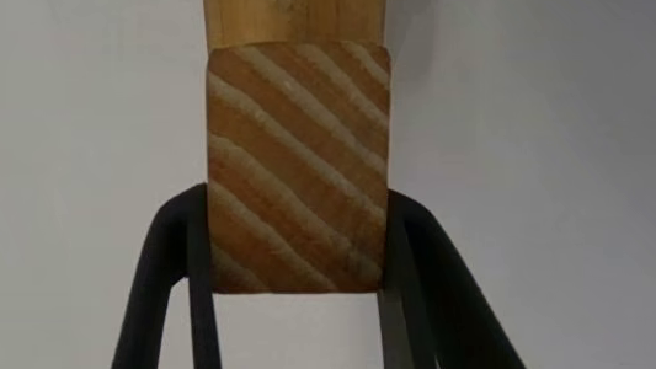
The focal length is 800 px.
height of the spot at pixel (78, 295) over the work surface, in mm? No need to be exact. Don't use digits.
zero millimetres
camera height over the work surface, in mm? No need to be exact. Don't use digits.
one hundred sixty-two millimetres
